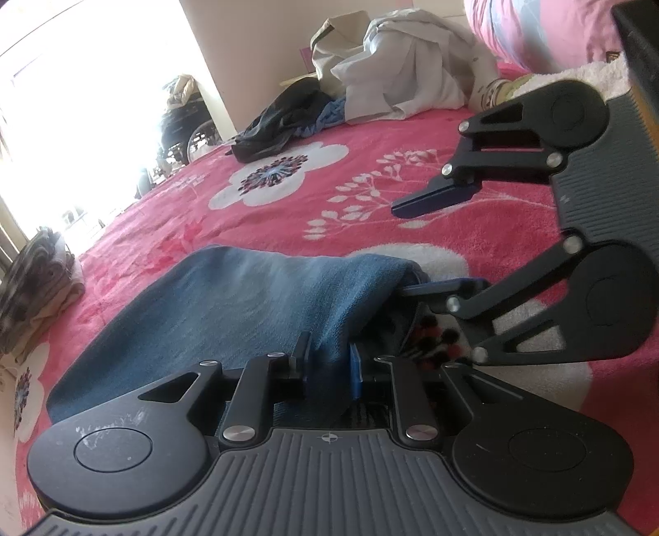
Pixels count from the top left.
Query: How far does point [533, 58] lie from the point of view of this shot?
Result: ~543 mm
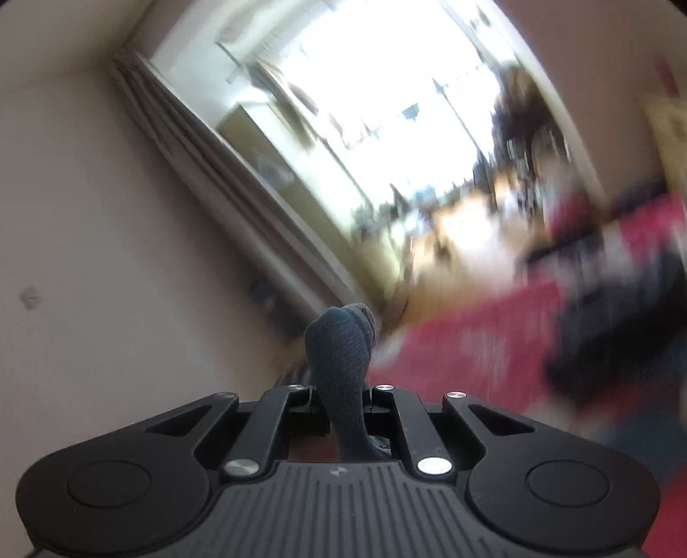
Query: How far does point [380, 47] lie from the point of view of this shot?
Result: ~2558 mm
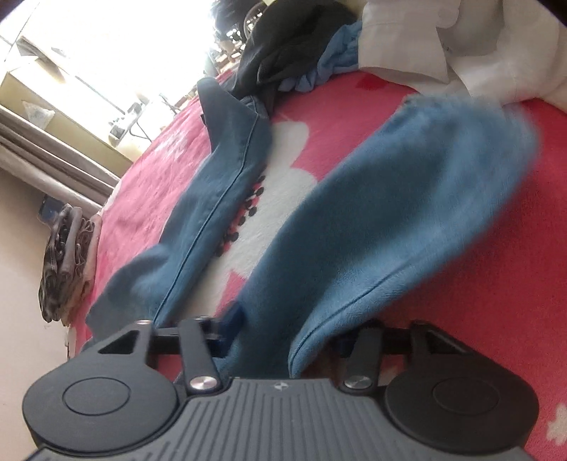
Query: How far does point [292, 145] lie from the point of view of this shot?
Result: ~276 mm
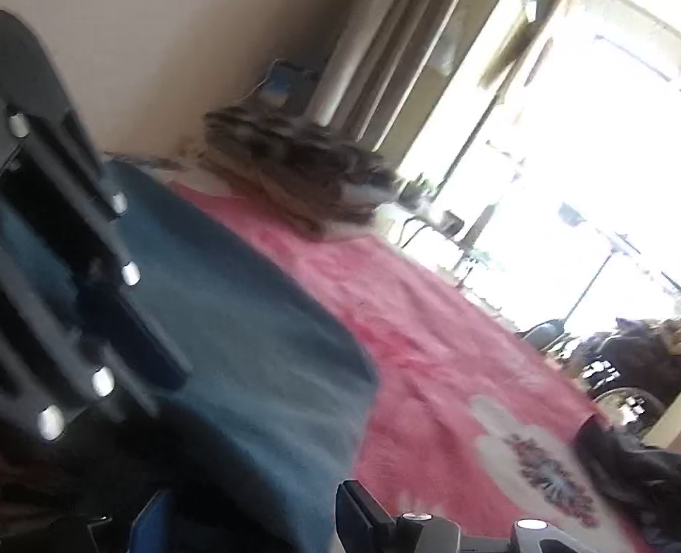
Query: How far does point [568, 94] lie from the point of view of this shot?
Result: ~3115 mm
